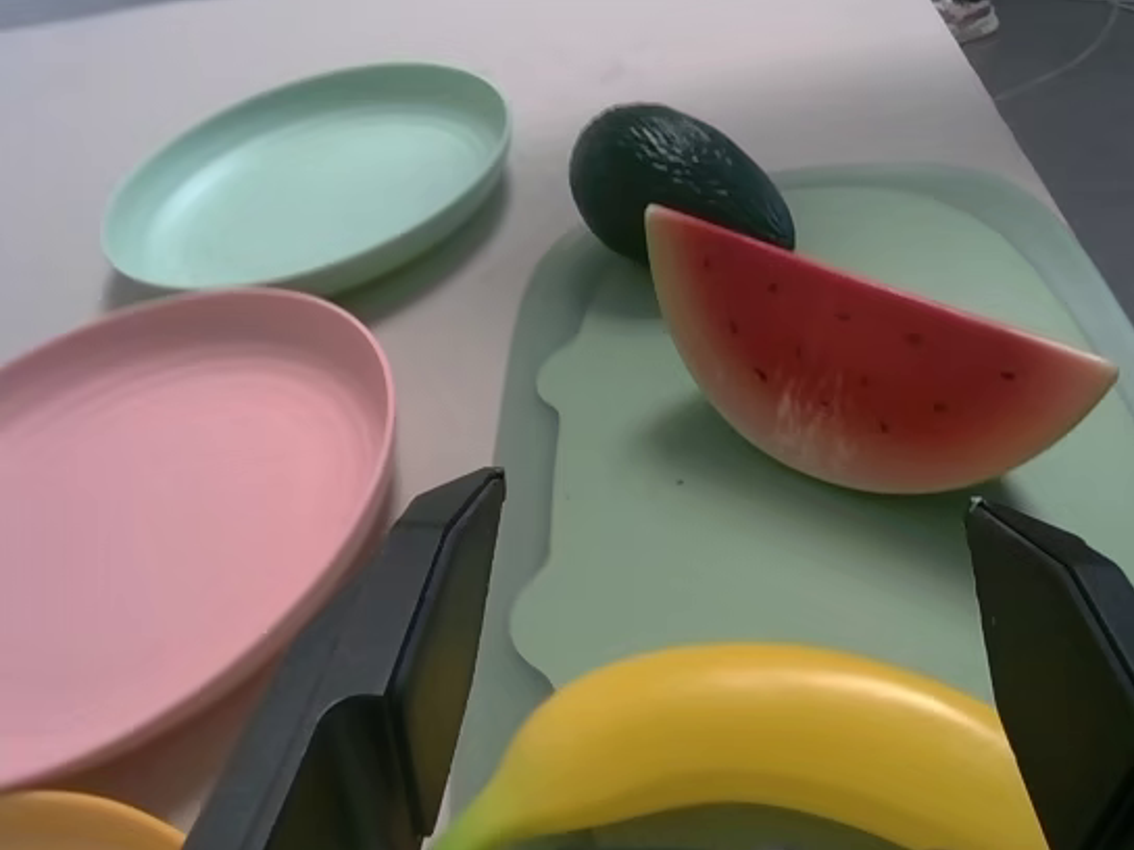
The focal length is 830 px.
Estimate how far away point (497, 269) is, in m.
0.356
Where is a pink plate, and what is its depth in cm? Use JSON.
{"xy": [196, 440], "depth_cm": 30.7}
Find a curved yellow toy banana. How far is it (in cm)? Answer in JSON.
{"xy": [849, 738], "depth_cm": 17.5}
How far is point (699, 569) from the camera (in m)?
0.244
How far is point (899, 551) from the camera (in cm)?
23.7
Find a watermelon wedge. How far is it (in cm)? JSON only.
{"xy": [868, 384], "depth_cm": 22.3}
